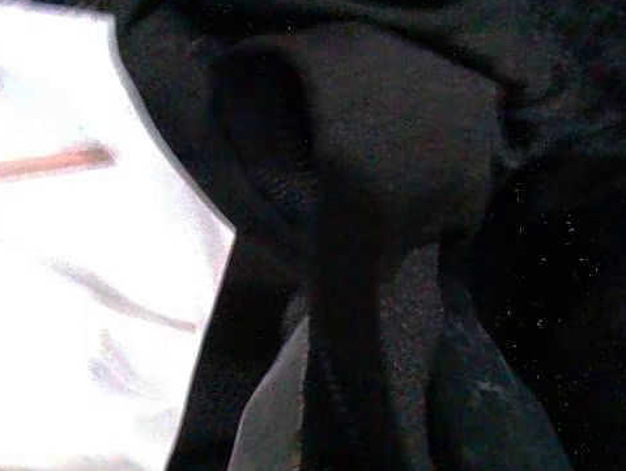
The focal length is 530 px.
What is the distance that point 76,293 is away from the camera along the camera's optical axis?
0.966 ft

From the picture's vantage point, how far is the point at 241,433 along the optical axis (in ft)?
0.214

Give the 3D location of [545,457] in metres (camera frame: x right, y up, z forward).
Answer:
(0.025, -0.024, 0.055)

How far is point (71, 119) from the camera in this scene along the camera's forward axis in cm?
22.3

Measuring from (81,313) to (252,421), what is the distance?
0.266 metres

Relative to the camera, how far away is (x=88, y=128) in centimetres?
22.7

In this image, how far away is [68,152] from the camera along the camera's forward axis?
0.237 m

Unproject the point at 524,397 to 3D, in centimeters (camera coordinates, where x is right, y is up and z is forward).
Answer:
(2.5, -1.9, 6.0)

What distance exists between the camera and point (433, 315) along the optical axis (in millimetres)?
62

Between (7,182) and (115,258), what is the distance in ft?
0.202

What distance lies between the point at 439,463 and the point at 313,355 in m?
0.018

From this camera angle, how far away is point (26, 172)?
0.245 metres

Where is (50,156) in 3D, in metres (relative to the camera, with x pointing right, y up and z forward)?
(-0.114, 0.034, 0.238)

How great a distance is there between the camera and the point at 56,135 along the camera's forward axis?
0.753 feet

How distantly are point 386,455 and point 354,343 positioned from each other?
12mm

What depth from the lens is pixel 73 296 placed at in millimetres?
295
